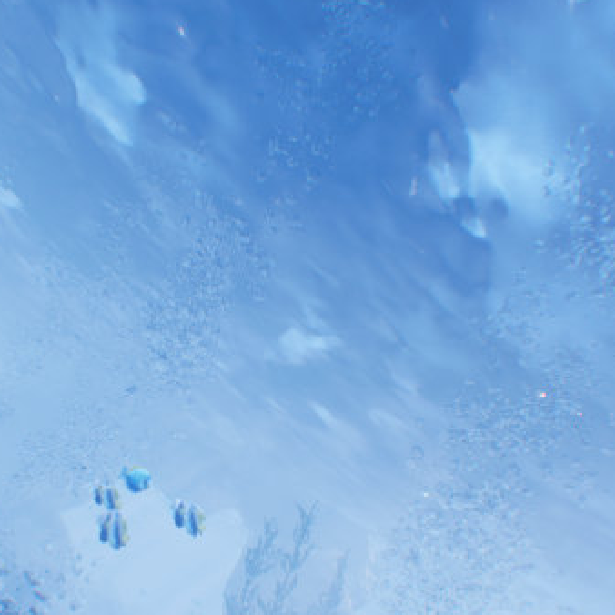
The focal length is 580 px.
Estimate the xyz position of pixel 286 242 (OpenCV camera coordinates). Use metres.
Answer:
(-0.66, -1.55, 15.68)

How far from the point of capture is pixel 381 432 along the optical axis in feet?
70.3

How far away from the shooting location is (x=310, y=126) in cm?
1264

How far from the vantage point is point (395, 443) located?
2159 cm

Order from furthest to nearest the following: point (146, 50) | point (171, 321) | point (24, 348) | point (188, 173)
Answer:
point (24, 348) → point (171, 321) → point (188, 173) → point (146, 50)

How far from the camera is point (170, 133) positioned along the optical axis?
47.6ft

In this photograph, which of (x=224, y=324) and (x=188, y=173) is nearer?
(x=188, y=173)

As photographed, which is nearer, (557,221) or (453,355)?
(557,221)

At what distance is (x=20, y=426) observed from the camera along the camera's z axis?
31132 millimetres

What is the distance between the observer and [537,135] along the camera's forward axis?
35.7ft

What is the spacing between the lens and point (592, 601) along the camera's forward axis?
80.9 feet

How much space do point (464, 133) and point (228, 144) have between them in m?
5.24

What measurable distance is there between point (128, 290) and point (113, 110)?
333 inches

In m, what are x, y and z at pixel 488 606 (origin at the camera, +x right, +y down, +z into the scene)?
(9.99, 16.77, 31.84)

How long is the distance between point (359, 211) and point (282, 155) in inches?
81.7

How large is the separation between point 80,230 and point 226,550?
49.5 metres

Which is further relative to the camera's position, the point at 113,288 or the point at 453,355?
the point at 113,288

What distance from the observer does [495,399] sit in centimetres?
1684

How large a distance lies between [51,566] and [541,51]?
2996 centimetres

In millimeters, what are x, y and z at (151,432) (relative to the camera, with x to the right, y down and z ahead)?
(-8626, 6880, 30523)

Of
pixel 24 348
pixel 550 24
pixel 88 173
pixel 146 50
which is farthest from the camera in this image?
pixel 24 348

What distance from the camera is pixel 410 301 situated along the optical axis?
15.3 meters

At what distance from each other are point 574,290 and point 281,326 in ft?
28.4
